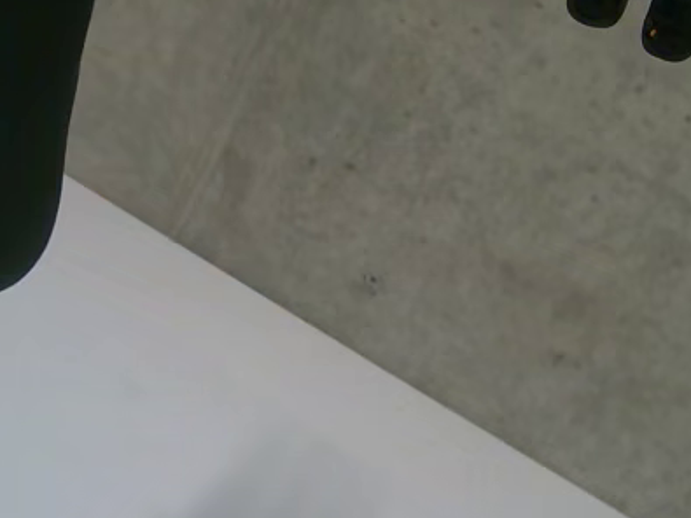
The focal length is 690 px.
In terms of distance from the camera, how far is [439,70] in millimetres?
644

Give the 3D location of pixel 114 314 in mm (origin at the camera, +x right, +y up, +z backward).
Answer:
(-184, -43, -566)

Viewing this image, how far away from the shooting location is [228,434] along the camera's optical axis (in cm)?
50.5

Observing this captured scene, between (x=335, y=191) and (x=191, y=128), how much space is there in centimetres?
16.6

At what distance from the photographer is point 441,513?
0.549 meters

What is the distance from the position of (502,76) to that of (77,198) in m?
0.442

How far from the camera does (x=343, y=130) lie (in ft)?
2.237

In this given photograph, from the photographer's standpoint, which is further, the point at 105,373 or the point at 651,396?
the point at 651,396

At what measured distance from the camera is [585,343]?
26.50 inches

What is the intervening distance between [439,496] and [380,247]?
0.246m

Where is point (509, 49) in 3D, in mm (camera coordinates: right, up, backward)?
(153, 195, -623)

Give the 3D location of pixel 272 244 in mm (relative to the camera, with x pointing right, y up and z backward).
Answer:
(-76, 16, -731)

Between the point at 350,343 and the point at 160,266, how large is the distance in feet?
0.688

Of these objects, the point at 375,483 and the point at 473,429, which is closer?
the point at 375,483

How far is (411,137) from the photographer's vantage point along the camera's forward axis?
0.666m

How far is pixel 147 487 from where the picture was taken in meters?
0.424

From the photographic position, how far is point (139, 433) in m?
0.461

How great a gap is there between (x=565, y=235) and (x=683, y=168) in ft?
0.401

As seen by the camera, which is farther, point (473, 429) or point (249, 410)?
point (473, 429)

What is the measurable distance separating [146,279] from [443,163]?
0.299 meters

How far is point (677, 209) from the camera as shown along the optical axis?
2.039 ft
